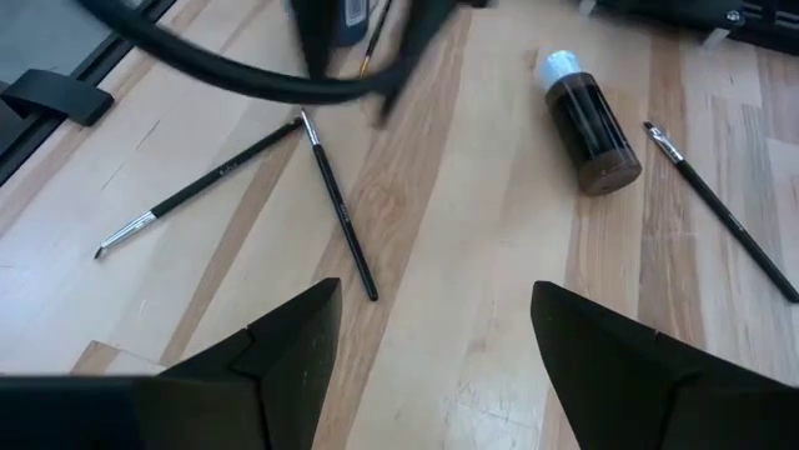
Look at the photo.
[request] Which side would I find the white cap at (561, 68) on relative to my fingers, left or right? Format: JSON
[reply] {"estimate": "right"}
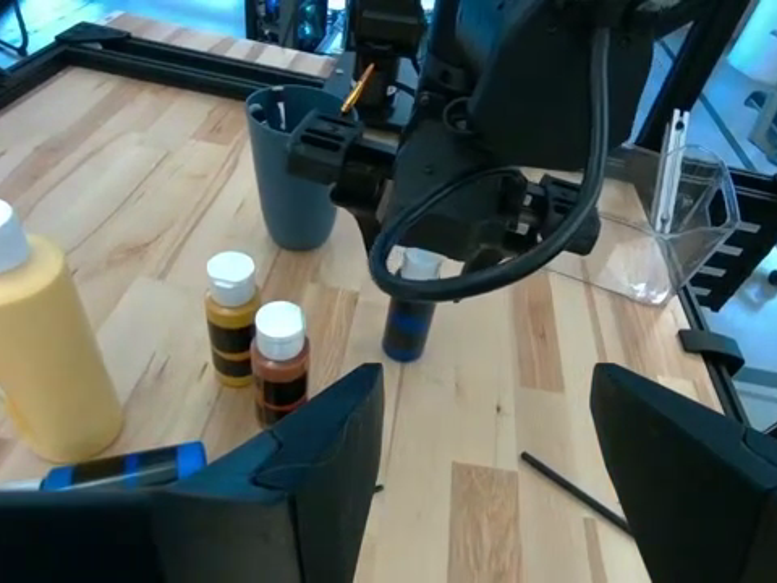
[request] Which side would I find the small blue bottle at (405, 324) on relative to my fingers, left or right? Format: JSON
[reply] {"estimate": "left"}
